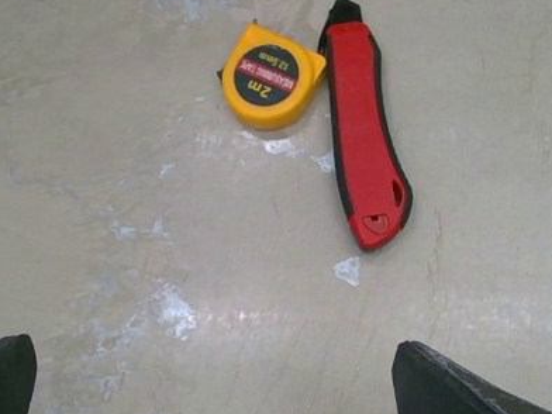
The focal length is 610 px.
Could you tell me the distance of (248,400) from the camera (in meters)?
0.358

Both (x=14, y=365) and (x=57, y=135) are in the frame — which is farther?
(x=57, y=135)

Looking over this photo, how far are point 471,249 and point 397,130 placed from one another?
3.34 inches

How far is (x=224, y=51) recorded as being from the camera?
0.410 m

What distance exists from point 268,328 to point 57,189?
172 mm

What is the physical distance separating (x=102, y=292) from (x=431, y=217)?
0.211 metres

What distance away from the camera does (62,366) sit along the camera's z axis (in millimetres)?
378

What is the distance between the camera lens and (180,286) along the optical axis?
379 millimetres

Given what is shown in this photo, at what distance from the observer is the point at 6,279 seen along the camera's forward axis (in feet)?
1.299

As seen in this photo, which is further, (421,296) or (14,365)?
(421,296)

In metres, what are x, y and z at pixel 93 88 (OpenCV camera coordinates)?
(-0.126, -0.081, 0.418)

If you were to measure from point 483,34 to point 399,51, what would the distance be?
51 millimetres

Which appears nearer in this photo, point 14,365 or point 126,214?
point 14,365

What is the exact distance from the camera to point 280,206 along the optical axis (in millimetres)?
382

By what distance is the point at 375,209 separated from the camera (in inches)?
13.86

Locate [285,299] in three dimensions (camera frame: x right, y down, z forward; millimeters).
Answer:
(5, 57, 368)

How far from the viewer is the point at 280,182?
15.16 inches
